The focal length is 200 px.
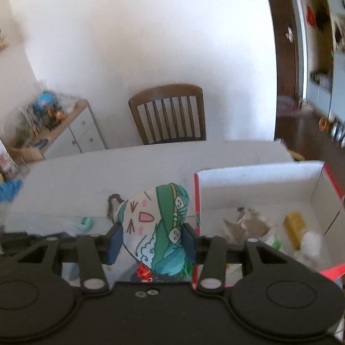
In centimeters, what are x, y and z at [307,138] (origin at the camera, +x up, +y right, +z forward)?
(39.5, 153.3, 181.8)

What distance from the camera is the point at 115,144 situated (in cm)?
149.5

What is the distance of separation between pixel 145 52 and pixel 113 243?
1224mm

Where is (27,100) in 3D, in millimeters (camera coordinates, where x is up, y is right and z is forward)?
(527, -1001, 1042)

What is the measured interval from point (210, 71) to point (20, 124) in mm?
1212

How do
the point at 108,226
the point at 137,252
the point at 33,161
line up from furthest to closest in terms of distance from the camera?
the point at 33,161 > the point at 108,226 > the point at 137,252

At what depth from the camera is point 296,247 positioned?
30.4 centimetres

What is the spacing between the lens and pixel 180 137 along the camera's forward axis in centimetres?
133.9

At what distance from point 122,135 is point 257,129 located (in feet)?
3.308

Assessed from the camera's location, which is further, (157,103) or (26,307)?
(157,103)

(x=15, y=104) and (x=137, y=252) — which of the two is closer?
(x=137, y=252)

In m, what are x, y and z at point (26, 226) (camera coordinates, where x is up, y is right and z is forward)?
(-0.170, -0.458, 0.480)

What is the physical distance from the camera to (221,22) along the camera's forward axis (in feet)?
2.897

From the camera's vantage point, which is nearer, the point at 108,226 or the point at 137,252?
the point at 137,252

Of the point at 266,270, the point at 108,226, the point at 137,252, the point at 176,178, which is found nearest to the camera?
the point at 266,270

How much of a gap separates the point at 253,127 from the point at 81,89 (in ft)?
4.123

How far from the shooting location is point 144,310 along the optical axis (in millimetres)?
44

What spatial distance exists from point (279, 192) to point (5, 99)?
144.4 centimetres

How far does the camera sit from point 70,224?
1.533 ft

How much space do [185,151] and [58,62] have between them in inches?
46.07

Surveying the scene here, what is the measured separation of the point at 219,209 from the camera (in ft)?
1.396

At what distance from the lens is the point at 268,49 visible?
95.5 centimetres

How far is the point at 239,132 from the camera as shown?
1369 millimetres
